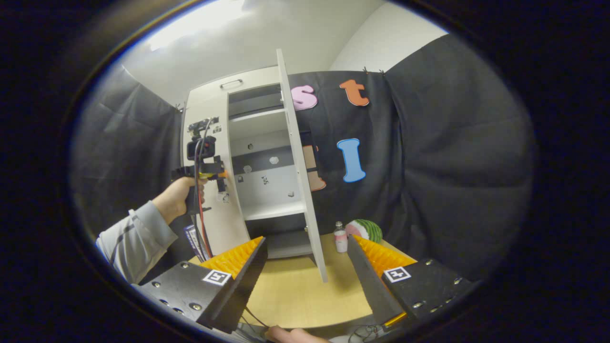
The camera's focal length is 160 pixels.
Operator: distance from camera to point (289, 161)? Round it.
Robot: 83 cm
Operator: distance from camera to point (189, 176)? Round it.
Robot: 30 cm
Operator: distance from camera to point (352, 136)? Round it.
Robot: 93 cm
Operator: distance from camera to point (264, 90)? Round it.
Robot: 59 cm
